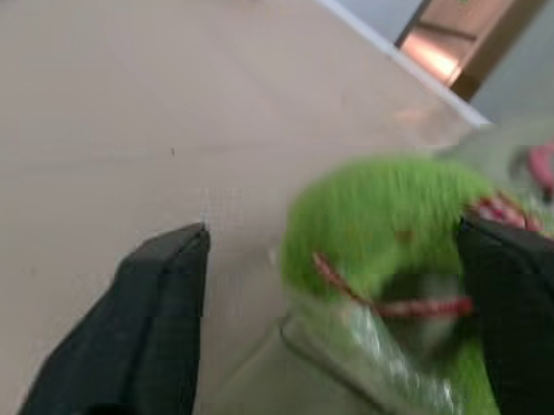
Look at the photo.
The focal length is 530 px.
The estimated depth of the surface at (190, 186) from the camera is 0.308 m.
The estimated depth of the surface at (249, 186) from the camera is 0.338 m.
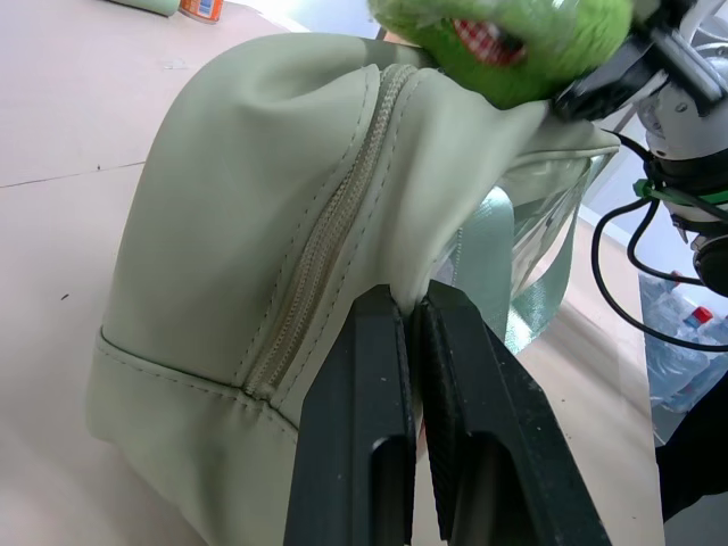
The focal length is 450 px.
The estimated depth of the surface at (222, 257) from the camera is 0.109 m.
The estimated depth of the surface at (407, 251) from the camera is 0.095 m.
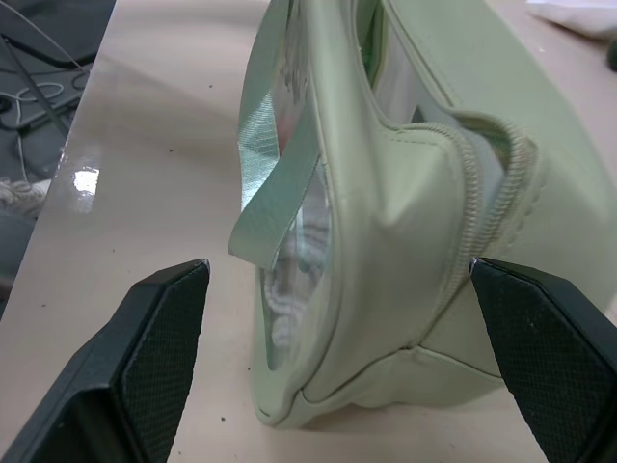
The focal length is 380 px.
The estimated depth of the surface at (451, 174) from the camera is 0.086 m.
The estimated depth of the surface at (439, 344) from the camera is 0.113 m.
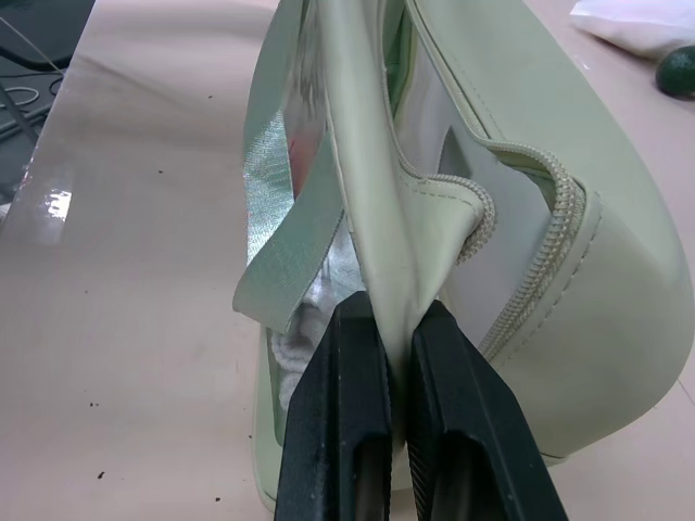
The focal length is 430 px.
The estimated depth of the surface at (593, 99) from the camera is 0.115 m.
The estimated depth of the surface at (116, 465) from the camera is 0.170 m.
